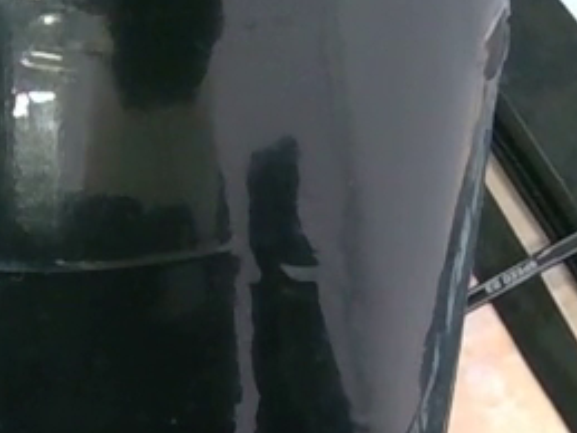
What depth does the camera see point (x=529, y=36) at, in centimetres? about 38.9 cm
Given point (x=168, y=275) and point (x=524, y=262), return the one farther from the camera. point (x=524, y=262)
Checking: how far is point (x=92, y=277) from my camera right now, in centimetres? about 7.1 cm
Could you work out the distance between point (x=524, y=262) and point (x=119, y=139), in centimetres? about 27.0 cm
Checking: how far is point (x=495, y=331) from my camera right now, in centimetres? about 33.9 cm
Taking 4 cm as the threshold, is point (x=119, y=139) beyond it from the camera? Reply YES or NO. YES
